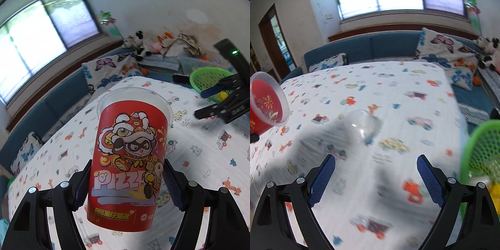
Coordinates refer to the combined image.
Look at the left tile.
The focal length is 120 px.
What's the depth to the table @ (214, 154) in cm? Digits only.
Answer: 19.5
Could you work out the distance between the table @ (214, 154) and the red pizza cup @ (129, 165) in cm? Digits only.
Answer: 22.3
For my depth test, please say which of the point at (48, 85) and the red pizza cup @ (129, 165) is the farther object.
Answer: point at (48, 85)
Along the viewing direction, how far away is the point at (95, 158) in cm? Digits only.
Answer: 9.0
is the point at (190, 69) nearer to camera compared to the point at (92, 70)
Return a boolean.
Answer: true
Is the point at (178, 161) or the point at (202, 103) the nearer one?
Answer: point at (178, 161)
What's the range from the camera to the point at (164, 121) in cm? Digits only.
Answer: 10.3
